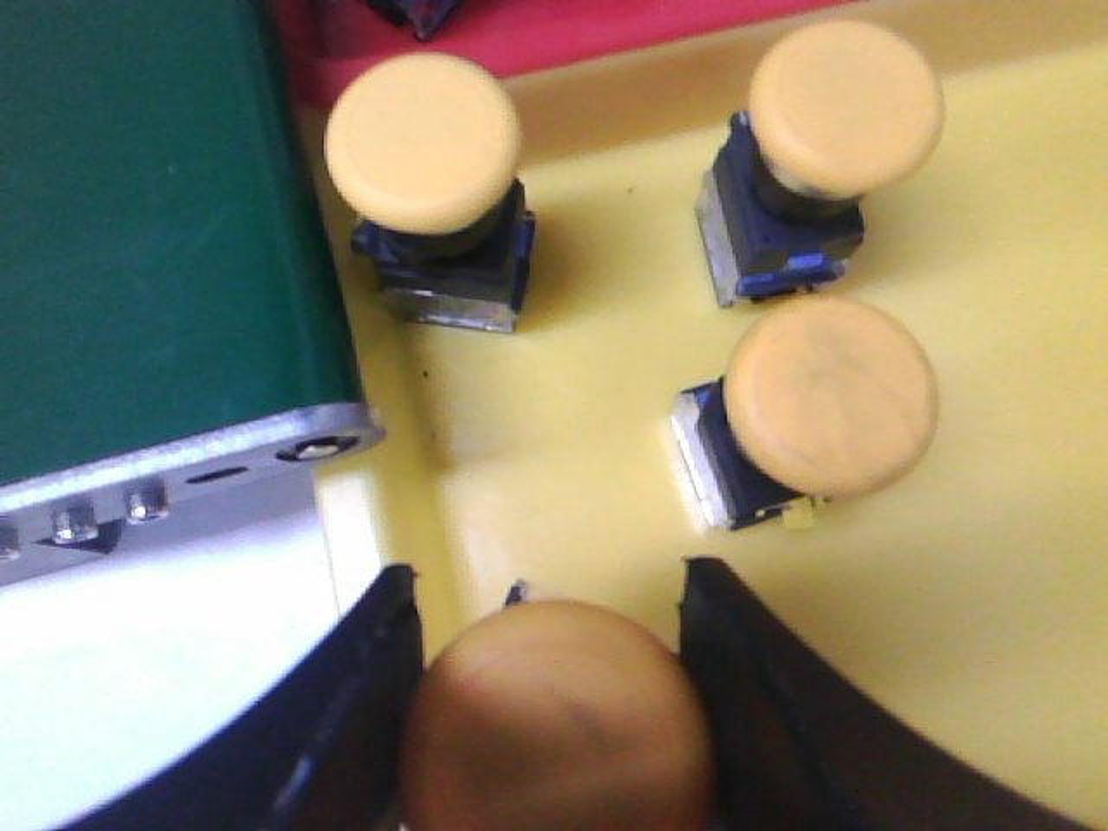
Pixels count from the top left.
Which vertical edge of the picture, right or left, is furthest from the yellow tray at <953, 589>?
left
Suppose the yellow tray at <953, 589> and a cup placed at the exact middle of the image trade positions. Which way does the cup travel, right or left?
right
